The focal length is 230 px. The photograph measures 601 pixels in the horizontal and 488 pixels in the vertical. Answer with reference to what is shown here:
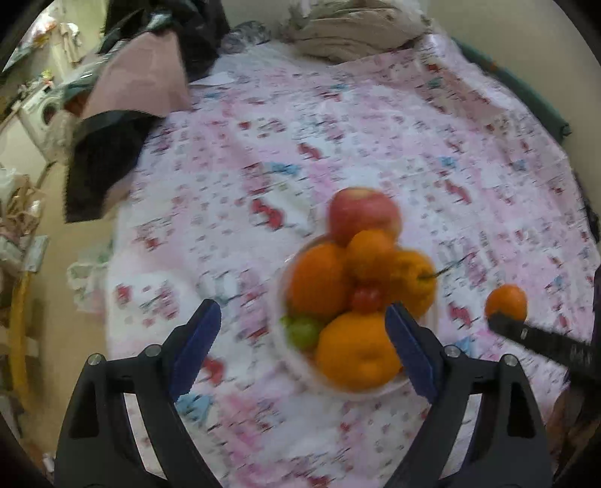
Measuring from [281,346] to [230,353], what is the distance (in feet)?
0.20

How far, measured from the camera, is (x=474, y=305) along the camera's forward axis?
0.842 feet

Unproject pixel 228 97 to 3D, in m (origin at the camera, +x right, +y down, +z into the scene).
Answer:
(-0.179, -0.350, 0.466)

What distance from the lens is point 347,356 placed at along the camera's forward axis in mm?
171

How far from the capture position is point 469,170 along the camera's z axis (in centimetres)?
37.2

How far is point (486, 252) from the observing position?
28.5 cm

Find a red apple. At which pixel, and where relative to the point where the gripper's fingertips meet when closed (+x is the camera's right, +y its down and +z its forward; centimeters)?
(363, 213), offset (5.6, -5.9, 7.6)

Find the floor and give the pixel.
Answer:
[56, 262]

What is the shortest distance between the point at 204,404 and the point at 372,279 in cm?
21.3

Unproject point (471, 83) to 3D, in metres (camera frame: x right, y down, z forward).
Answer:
(0.496, -0.459, 0.419)

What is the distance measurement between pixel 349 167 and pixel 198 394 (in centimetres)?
38.9

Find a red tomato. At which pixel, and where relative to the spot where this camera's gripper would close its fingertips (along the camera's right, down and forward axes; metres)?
(366, 298), offset (0.056, 0.016, 0.059)

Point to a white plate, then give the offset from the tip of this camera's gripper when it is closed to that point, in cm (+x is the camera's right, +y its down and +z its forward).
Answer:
(280, 326), offset (-2.2, 5.3, 9.3)

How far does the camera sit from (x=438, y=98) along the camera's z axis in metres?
0.50

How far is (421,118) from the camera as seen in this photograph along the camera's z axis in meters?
0.46

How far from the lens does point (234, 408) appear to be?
7.18 inches

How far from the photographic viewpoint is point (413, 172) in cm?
36.3

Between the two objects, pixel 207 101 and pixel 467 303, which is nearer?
pixel 467 303

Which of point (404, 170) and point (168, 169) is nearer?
point (168, 169)

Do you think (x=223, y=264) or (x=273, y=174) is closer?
(x=223, y=264)

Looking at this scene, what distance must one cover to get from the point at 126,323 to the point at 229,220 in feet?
0.66
